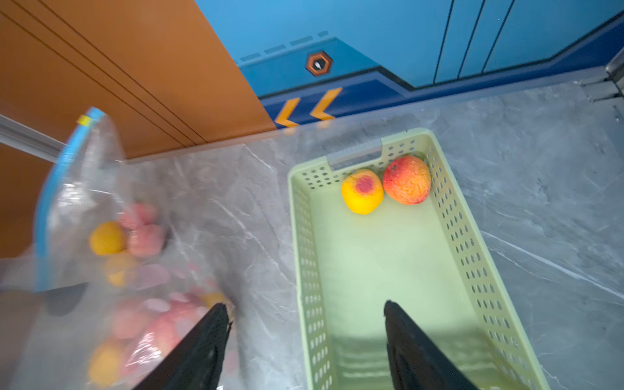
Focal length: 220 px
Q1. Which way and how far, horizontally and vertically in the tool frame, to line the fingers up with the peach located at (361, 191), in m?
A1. right: 0.081, down: 0.056

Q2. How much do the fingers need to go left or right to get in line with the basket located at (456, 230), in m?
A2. right: 0.189

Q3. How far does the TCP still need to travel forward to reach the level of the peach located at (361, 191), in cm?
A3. 22.4

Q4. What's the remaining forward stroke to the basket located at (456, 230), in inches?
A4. 6.5

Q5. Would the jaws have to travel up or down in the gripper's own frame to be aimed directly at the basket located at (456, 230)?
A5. down

